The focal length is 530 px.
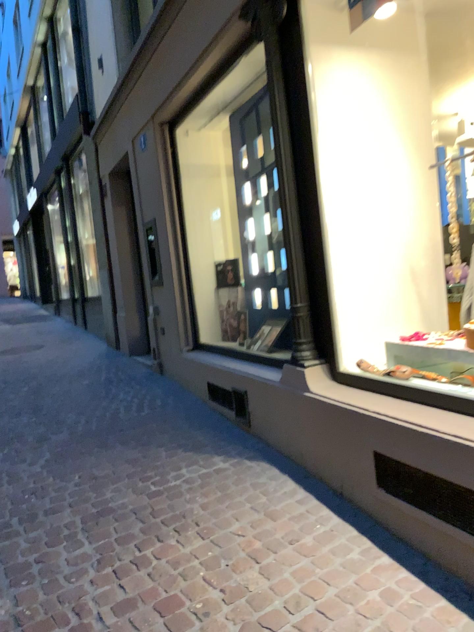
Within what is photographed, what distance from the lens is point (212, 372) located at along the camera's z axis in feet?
13.7

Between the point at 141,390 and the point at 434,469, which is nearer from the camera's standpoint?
the point at 434,469

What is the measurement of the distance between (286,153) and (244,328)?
208 centimetres

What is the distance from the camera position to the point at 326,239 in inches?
109

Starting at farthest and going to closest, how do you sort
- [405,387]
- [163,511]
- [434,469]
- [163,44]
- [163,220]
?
[163,220]
[163,44]
[163,511]
[405,387]
[434,469]

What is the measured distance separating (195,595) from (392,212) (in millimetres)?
2145

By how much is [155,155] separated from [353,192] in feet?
8.20

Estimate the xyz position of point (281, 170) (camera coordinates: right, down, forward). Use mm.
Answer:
(245, -746, 2828)

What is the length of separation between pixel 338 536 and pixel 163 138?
12.0 feet

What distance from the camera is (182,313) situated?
482 centimetres

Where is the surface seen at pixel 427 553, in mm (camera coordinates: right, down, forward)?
(739, 943, 2033)

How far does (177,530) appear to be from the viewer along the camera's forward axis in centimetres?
241

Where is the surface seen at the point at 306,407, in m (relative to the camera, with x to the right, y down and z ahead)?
(0.37, 0.52, 2.78)

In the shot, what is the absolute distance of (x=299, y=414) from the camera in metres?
2.87

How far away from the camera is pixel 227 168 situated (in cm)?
489

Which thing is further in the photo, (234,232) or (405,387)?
(234,232)

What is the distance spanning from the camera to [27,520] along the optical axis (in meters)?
2.66

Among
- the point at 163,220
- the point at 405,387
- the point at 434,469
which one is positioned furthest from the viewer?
the point at 163,220

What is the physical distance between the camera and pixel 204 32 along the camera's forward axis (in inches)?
138

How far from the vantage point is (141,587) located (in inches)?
80.6

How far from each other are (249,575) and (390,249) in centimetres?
182

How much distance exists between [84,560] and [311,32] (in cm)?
279

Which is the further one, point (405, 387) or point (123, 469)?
point (123, 469)
